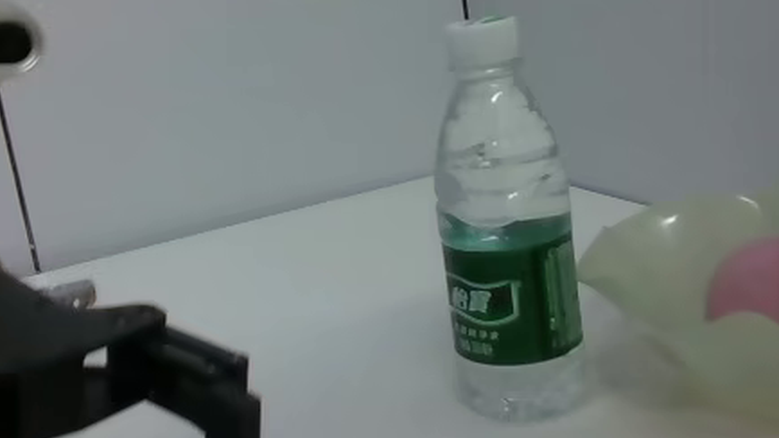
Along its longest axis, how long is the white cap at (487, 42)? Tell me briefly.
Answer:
1.2 inches or so.
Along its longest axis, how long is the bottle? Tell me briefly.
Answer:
7.0 inches or so.
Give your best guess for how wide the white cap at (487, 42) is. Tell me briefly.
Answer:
0.8 inches or so.
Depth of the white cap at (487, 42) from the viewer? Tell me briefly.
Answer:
Roughly 18.1 inches.
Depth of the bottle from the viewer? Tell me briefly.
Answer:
Estimated at 18.3 inches.
